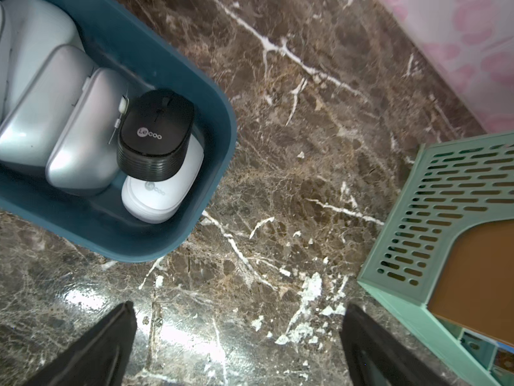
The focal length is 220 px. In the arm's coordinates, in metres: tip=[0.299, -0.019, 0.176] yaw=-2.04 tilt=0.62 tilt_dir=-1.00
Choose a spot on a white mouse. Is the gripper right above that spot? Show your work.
White mouse: pixel (162, 200)
Going straight down, the gripper lands at: (187, 247)
Error right in the image ≈ -0.030 m
Error up in the image ≈ 0.050 m
Image right, in the arm's axes = (cos(yaw), sin(yaw)) = (cos(-2.04), sin(-2.04)) = (-0.452, -0.892)
Image up, in the arm's axes = (-sin(yaw), cos(yaw)) = (0.892, -0.452)
Move = error right * image right + error up * image up = -0.030 * (-0.452, -0.892) + 0.050 * (0.892, -0.452) = (0.058, 0.004) m
Target = tip + move = (0.299, -0.019) + (0.058, 0.004) = (0.357, -0.015) m
Length of the move = sqrt(0.058^2 + 0.004^2) = 0.058 m
Lined up (within 0.02 m)? 0.058 >= 0.02, so no
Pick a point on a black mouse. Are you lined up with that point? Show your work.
Black mouse: pixel (155, 130)
Going straight down, the gripper lands at: (187, 247)
Error right in the image ≈ -0.036 m
Error up in the image ≈ 0.107 m
Image right, in the arm's axes = (cos(yaw), sin(yaw)) = (cos(-2.04), sin(-2.04)) = (-0.452, -0.892)
Image up, in the arm's axes = (-sin(yaw), cos(yaw)) = (0.892, -0.452)
Move = error right * image right + error up * image up = -0.036 * (-0.452, -0.892) + 0.107 * (0.892, -0.452) = (0.112, -0.016) m
Target = tip + move = (0.299, -0.019) + (0.112, -0.016) = (0.411, -0.035) m
Length of the move = sqrt(0.112^2 + (-0.016)^2) = 0.113 m
Lined up (within 0.02 m)? 0.113 >= 0.02, so no
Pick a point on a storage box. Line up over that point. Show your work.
Storage box: pixel (219, 110)
Going straight down, the gripper lands at: (187, 247)
Error right in the image ≈ 0.022 m
Error up in the image ≈ 0.133 m
Image right, in the arm's axes = (cos(yaw), sin(yaw)) = (cos(-2.04), sin(-2.04)) = (-0.452, -0.892)
Image up, in the arm's axes = (-sin(yaw), cos(yaw)) = (0.892, -0.452)
Move = error right * image right + error up * image up = 0.022 * (-0.452, -0.892) + 0.133 * (0.892, -0.452) = (0.109, -0.080) m
Target = tip + move = (0.299, -0.019) + (0.109, -0.080) = (0.408, -0.099) m
Length of the move = sqrt(0.109^2 + (-0.080)^2) = 0.135 m
Lined up to begin with (within 0.02 m)? 0.135 >= 0.02, so no
